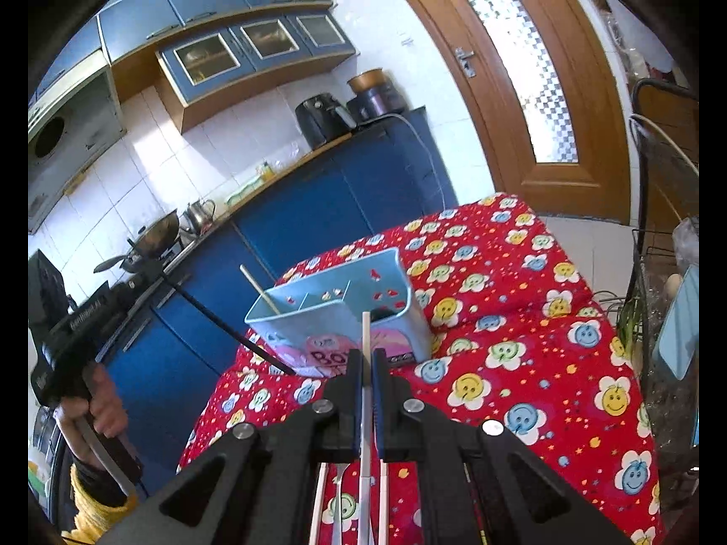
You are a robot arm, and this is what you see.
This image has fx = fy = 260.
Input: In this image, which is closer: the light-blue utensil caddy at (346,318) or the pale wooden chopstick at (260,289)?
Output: The light-blue utensil caddy.
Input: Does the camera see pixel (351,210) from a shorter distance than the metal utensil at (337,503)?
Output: No.
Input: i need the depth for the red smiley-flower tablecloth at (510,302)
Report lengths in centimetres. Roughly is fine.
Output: 26 cm.
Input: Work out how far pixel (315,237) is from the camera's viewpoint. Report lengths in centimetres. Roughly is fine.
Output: 94 cm.
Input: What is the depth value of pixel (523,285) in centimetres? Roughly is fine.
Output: 26 cm.
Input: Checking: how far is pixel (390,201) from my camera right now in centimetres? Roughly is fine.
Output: 117 cm.
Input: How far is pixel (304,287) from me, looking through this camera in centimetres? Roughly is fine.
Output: 31 cm.
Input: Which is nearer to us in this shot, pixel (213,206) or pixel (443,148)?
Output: Pixel (213,206).
